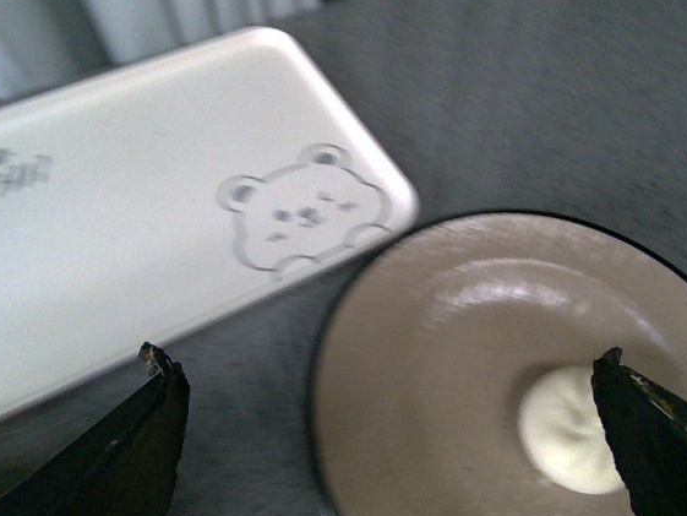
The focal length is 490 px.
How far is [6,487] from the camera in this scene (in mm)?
249

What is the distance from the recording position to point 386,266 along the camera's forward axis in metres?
0.268

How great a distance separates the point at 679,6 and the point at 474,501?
0.527 m

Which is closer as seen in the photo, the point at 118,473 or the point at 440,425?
the point at 118,473

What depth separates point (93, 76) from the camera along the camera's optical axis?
0.455 meters

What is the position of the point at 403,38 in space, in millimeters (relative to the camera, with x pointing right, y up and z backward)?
(59, 216, -487)

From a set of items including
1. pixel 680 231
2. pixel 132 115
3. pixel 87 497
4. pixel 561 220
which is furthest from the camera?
pixel 132 115

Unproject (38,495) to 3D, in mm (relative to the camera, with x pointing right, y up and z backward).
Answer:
(-40, -32, -63)

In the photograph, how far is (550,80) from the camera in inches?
17.16

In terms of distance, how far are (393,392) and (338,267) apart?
0.344 ft

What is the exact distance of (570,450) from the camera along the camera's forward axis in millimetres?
225

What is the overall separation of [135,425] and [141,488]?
12 millimetres

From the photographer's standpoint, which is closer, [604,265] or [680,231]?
[604,265]

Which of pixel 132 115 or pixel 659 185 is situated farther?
pixel 132 115

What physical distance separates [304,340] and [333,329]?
5.7cm

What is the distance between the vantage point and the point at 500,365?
10.56 inches

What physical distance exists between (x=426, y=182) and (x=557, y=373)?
6.97 inches

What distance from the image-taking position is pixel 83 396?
0.904ft

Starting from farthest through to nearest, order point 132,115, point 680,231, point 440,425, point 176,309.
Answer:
point 132,115 > point 680,231 > point 176,309 > point 440,425

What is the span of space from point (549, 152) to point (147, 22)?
371 mm

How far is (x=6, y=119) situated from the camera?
0.426 metres

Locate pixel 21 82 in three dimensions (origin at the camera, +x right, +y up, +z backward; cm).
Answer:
(-29.0, 15.8, -43.8)

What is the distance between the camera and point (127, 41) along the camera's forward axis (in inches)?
18.12
